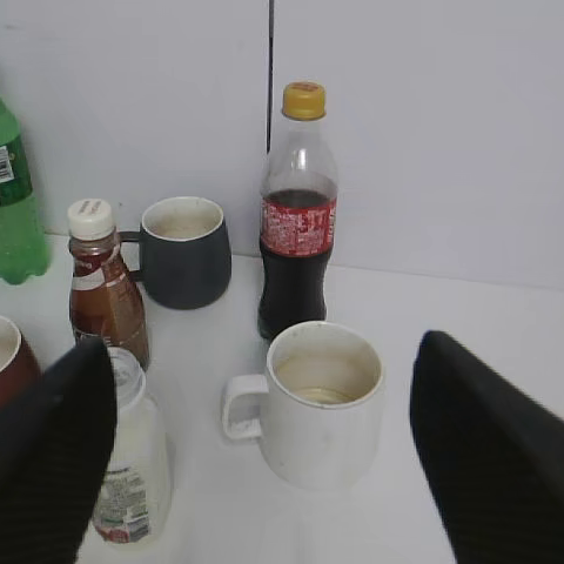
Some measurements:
Relative to the gripper, how far over to the left or right is the milk bottle at pixel <135, 471>?
[1] right by 71 mm
[2] left by 71 mm
[2]
what's the forward distance to the milk bottle at pixel <135, 471> from the fingertips along the tool axis
[1] 95 mm
[2] 147 mm
[3] 228 mm
[4] 354 mm
[2]
Need the vertical delta between the gripper's pointing axis and the milk bottle at pixel <135, 471> in end-effector coordinates.
[1] up by 167 mm
[2] down by 167 mm
[2]
